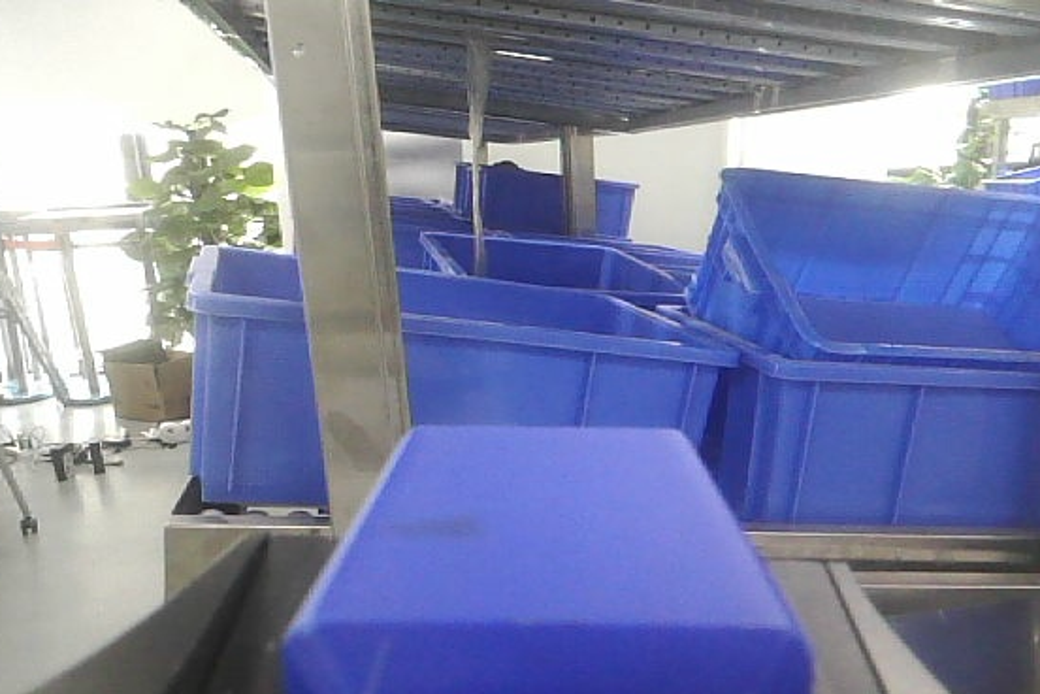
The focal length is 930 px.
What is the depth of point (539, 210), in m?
2.900
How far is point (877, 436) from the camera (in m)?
0.831
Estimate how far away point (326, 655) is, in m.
0.071
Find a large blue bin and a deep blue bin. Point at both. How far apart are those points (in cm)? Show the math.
Large blue bin: at (500, 353), depth ≈ 78.8 cm
Deep blue bin: at (814, 442), depth ≈ 82.2 cm
Offset in the image plane ≈ 28.8 cm
Depth offset = 82.2 − 78.8 = 3.4 cm
Distance = √(offset in the image plane² + depth offset²) = √(28.8² + 3.4²) = 29.0 cm
